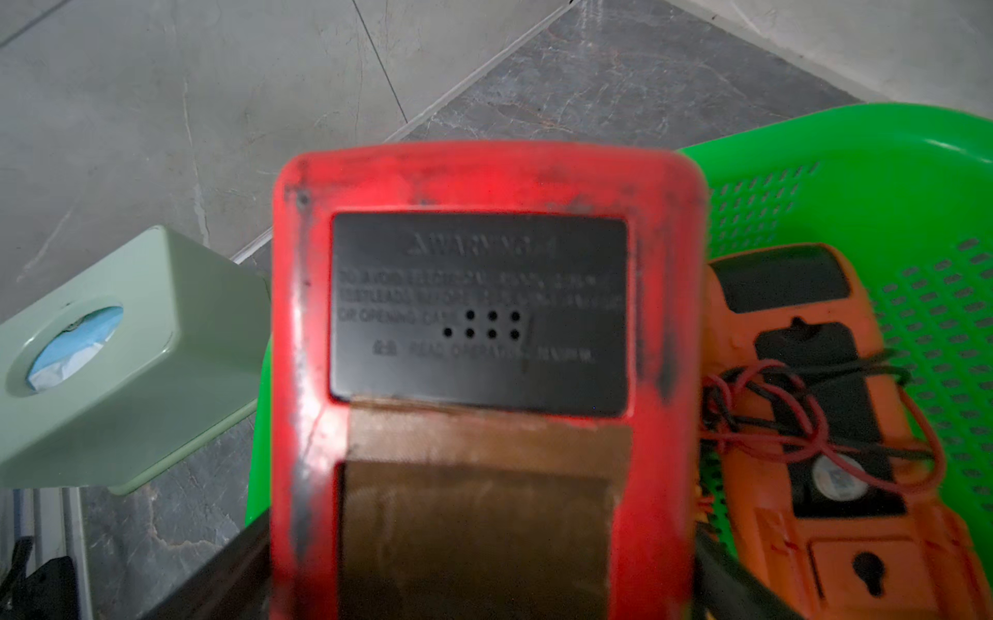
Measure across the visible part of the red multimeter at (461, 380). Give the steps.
Real span: about 7.4 cm
Endpoints: (272, 379), (698, 382)
Span in pixels = sqrt((698 - 272)^2 + (382 - 379)^2) = 426 px
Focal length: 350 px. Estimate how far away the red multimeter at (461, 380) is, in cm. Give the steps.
Depth = focal length * real span / span in pixels = 350 * 7.4 / 426 = 6.1 cm
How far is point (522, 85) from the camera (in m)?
0.36
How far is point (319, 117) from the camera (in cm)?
38.0
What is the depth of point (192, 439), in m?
0.29
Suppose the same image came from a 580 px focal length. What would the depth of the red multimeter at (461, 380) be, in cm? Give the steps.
Depth = focal length * real span / span in pixels = 580 * 7.4 / 426 = 10.1 cm
